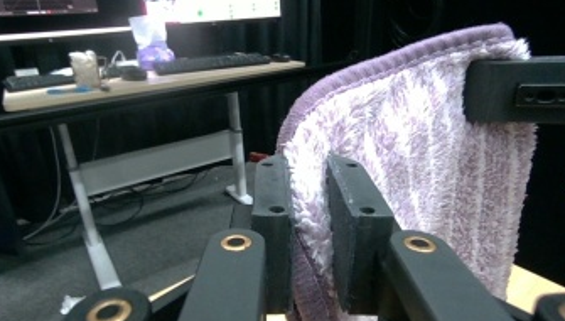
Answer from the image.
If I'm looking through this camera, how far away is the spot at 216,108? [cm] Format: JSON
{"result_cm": 216.0}
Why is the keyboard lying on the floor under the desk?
The keyboard isn't on the floor; it's on top of the desk.
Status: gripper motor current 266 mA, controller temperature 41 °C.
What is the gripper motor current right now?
The gripper motor current is 266 mA.
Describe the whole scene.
A dark gripper is in the foreground, with its jaws around the edge of a fluffy pale purple and white cloth, and another dark arm part reaches the cloth from the right. Behind it is a desk with pale legs holding a keyboard, lit screens and some small items. The floor is dark grey carpet with cables on it, and dark curtains hang at the back.
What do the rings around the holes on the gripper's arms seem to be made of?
Brass or similar gold-coloured metal
